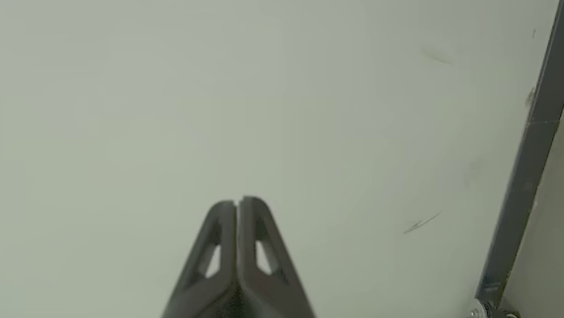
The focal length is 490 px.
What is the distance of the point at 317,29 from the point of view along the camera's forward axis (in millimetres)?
542

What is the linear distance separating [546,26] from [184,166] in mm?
440

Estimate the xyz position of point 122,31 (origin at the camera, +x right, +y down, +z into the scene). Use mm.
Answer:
(-163, -131, 495)

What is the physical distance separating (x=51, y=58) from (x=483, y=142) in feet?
1.744

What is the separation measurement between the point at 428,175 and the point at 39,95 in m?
0.492

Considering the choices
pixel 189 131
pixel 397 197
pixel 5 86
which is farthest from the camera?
pixel 397 197

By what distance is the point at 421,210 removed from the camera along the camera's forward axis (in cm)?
71.0

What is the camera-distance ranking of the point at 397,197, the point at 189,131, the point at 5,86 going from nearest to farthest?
the point at 5,86 → the point at 189,131 → the point at 397,197

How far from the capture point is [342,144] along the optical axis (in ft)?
2.057

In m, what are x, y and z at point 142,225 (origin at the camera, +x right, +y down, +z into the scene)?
(-0.184, 0.088, 0.630)

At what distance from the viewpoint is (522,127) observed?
2.183 ft

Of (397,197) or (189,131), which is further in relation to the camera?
(397,197)

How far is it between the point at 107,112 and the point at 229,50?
0.497ft

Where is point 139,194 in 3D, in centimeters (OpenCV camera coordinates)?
(-17.9, 4.4, 60.2)

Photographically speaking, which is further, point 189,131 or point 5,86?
point 189,131

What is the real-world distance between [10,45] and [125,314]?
423mm

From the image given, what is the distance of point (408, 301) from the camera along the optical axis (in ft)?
2.655

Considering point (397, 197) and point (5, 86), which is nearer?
point (5, 86)

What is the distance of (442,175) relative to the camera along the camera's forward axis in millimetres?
683

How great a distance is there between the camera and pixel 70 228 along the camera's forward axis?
606mm

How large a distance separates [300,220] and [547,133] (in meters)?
0.331

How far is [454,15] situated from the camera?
567 millimetres

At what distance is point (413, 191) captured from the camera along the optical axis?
689 mm
